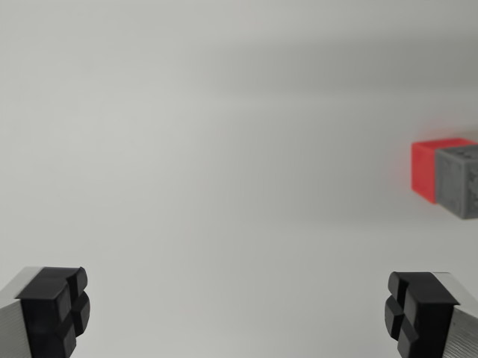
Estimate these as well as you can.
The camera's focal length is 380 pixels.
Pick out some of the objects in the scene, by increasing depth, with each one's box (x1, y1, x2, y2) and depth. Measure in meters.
- gray block: [435, 145, 478, 219]; 0.335 m
- red block: [412, 138, 477, 204]; 0.398 m

